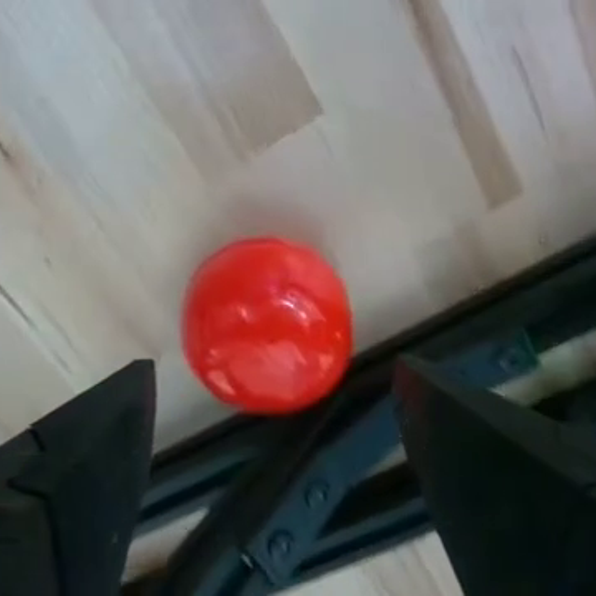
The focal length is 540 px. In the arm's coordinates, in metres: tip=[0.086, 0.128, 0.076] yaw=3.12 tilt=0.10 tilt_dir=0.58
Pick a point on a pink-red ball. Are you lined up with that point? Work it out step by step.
Pink-red ball: pixel (269, 325)
Going straight down, the gripper lands at: (290, 301)
Gap right in the picture ≈ -0.006 m
Gap up in the picture ≈ -0.006 m
Picture right, in the arm's axes = (cos(yaw), sin(yaw)) = (cos(3.12), sin(3.12)) = (-1.000, 0.022)
Picture up, in the arm's axes = (-sin(yaw), cos(yaw)) = (-0.022, -1.000)
Move = gap right × picture right + gap up × picture up = -0.006 × (-1.000, 0.022) + (-0.006) × (-0.022, -1.000) = (0.006, 0.006) m
Goal = tip + move = (0.086, 0.128) + (0.006, 0.006) = (0.092, 0.134) m
Distance to move = √(0.006² + 0.006²) = 0.008 m
Lined up (within 0.02 m)? 0.008 < 0.02, so yes
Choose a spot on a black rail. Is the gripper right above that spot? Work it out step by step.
Black rail: pixel (509, 312)
Going straight down, the gripper lands at: (290, 301)
Gap right in the picture ≈ 0.067 m
Gap up in the picture ≈ -0.011 m
Picture right, in the arm's axes = (cos(yaw), sin(yaw)) = (cos(3.12), sin(3.12)) = (-1.000, 0.022)
Picture up, in the arm's axes = (-sin(yaw), cos(yaw)) = (-0.022, -1.000)
Move = gap right × picture right + gap up × picture up = 0.067 × (-1.000, 0.022) + (-0.011) × (-0.022, -1.000) = (-0.067, 0.012) m
Goal = tip + move = (0.086, 0.128) + (-0.067, 0.012) = (0.019, 0.140) m
Distance to move = √((-0.067)² + 0.012²) = 0.068 m
Lined up (within 0.02 m)? 0.068 ≥ 0.02, so no
